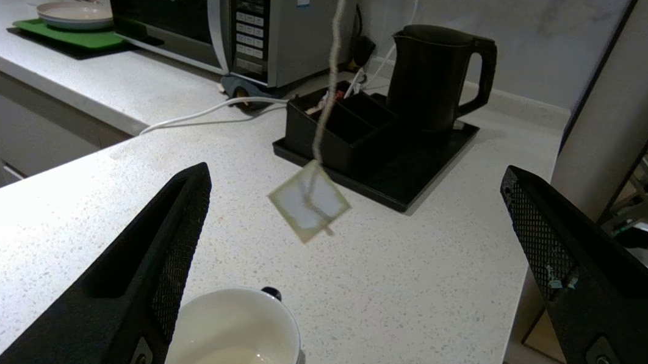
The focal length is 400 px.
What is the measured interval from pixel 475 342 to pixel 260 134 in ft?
1.558

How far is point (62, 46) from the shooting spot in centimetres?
97.1

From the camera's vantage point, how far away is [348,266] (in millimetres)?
449

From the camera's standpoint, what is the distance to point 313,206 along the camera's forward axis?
52.1 cm

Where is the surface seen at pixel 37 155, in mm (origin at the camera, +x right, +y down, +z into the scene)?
(-767, -72, 1050)

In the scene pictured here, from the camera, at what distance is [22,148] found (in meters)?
1.083

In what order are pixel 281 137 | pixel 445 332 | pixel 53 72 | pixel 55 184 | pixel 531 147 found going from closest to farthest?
pixel 445 332
pixel 55 184
pixel 281 137
pixel 531 147
pixel 53 72

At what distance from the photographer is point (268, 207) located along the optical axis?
0.525 meters

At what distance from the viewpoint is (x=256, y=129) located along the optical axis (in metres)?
0.709

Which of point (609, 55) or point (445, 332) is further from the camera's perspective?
point (609, 55)

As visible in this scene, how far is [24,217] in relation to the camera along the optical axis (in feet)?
1.510

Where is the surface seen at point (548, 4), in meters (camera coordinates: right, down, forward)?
(0.456, -0.361, 0.810)

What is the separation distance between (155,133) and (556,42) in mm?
817

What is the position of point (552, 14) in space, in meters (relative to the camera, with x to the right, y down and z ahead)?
(0.468, -0.343, 0.814)

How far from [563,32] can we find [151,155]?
83.1 cm

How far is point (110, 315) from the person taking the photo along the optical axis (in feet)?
0.241

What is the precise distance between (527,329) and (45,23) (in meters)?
1.566

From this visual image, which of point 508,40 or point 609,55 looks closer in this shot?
point 609,55

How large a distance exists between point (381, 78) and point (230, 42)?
0.371m

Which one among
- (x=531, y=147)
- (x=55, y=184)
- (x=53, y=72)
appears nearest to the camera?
(x=55, y=184)

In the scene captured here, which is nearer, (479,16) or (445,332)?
(445,332)

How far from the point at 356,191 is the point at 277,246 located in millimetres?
160

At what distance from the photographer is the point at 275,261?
44.3 cm
